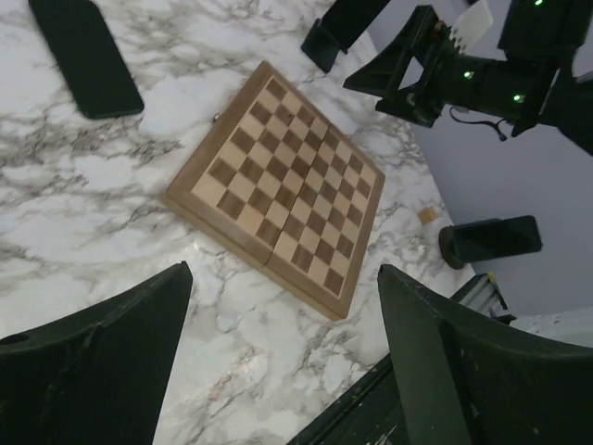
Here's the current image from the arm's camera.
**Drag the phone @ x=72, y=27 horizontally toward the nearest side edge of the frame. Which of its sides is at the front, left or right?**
Left.

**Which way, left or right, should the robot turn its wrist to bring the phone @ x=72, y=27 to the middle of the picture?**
Left.

